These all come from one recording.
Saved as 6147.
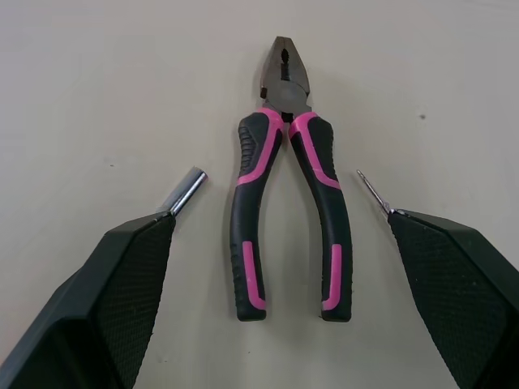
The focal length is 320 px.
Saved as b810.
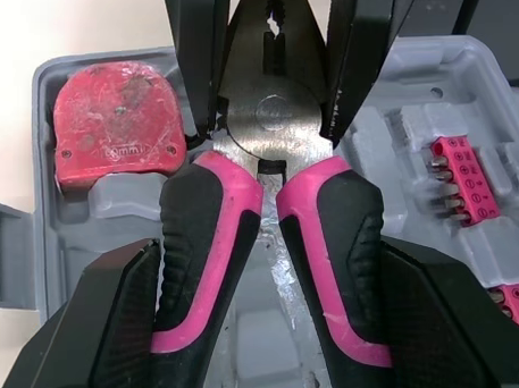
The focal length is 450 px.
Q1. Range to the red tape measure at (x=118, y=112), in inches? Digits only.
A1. 8.2

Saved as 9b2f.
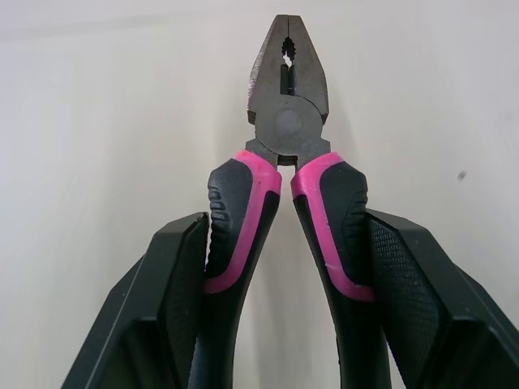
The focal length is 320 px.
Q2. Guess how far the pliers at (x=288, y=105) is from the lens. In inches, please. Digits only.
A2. 4.2

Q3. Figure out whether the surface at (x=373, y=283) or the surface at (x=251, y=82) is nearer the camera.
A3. surface at (x=373, y=283)

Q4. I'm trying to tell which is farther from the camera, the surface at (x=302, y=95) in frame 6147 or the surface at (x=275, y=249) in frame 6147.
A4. surface at (x=302, y=95) in frame 6147

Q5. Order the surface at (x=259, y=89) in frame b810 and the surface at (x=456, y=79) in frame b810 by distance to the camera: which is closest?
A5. surface at (x=259, y=89) in frame b810

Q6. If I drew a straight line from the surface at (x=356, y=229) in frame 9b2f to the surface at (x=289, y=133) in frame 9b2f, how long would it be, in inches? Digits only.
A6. 1.5

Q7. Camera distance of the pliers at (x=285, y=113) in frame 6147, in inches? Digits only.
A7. 7.1

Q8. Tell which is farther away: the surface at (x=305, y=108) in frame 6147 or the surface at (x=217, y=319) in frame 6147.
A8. surface at (x=305, y=108) in frame 6147

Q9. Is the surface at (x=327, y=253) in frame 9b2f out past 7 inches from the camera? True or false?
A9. false

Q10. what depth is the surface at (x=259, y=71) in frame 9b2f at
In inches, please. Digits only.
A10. 4.4

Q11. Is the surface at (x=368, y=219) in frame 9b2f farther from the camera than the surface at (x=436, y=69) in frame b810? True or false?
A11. false

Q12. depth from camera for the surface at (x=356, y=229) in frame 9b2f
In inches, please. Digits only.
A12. 3.3

